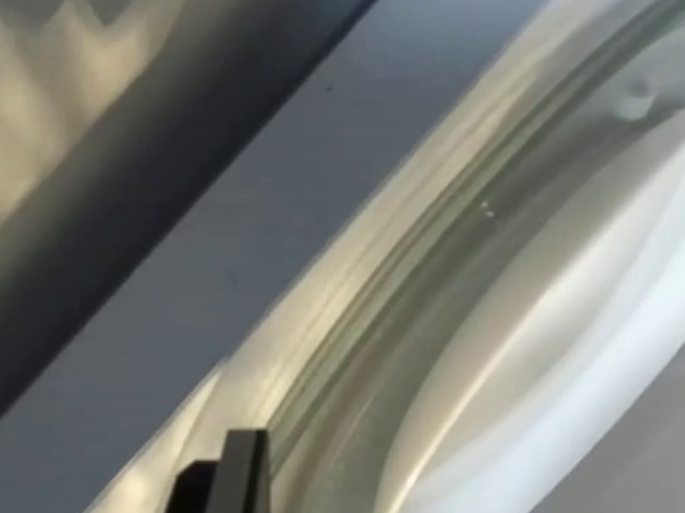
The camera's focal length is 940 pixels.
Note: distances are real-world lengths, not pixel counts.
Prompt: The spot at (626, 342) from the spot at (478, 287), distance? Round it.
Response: 14 centimetres

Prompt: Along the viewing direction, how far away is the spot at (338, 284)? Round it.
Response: 17 centimetres

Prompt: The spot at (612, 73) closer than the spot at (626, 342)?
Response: yep

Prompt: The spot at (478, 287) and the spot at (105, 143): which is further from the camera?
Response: the spot at (478, 287)

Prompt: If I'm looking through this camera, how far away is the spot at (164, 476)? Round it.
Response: 17 centimetres

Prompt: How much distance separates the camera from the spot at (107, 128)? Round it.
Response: 17 centimetres

